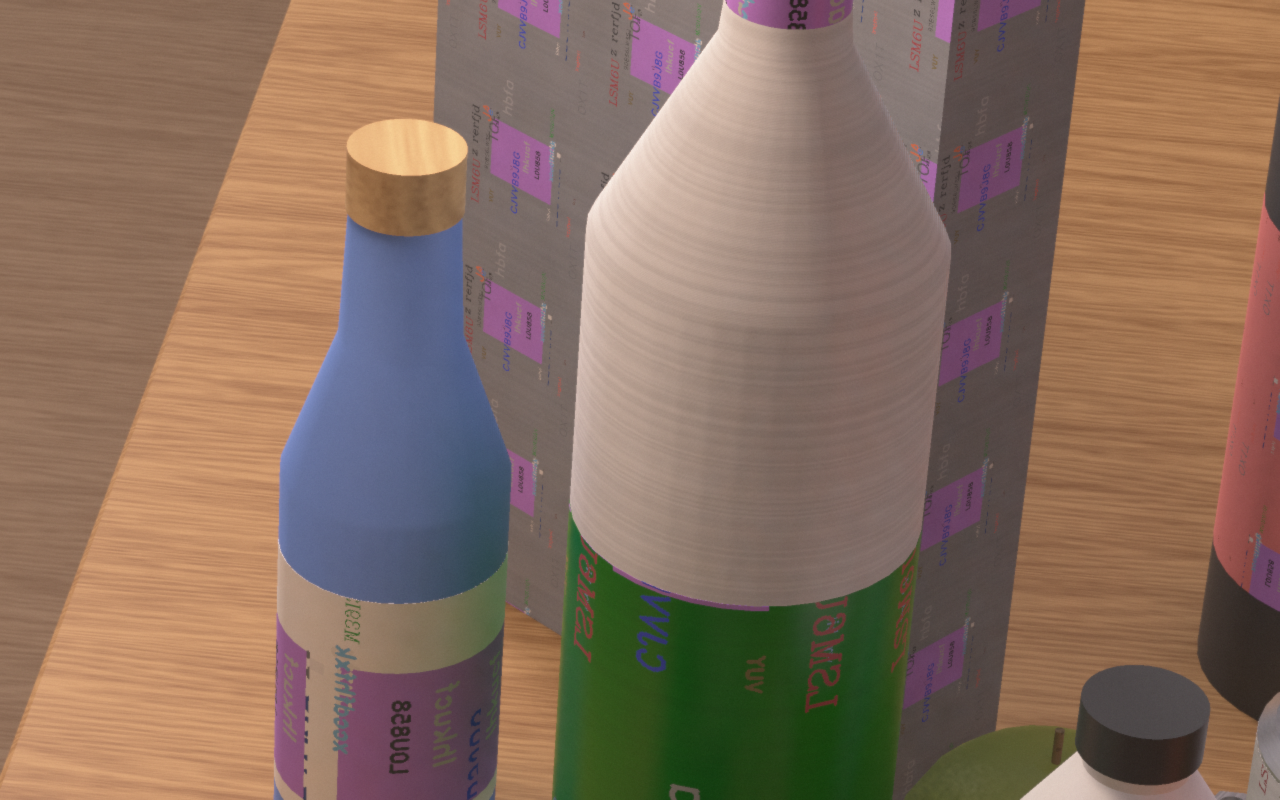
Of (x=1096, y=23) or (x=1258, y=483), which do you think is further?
(x=1096, y=23)

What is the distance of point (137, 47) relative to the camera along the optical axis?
3.297 m

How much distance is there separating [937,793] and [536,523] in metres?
0.204

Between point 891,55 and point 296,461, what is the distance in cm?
18.5

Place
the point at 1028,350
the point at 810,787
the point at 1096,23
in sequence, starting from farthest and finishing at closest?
the point at 1096,23
the point at 1028,350
the point at 810,787

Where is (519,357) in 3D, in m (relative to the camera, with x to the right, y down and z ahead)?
(-0.035, -0.012, 1.275)

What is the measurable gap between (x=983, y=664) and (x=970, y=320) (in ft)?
0.409

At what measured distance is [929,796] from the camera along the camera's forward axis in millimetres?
1139

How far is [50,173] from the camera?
3118 mm

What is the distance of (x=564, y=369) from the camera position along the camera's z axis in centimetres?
126.2

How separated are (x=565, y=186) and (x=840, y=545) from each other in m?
0.223

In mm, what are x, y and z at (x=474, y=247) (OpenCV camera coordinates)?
(-48, -45, 1273)

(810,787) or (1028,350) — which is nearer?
(810,787)

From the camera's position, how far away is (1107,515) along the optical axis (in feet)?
4.538

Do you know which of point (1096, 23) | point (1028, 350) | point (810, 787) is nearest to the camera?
point (810, 787)

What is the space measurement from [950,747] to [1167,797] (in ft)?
0.805

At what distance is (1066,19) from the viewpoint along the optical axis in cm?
113.9

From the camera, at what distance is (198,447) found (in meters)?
1.386

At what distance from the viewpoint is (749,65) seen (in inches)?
39.59

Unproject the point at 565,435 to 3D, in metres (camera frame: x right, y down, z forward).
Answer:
(-0.022, 0.010, 1.272)

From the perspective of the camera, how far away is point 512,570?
4.304 feet

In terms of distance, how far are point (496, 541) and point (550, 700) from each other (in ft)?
0.544

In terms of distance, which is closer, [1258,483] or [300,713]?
[300,713]
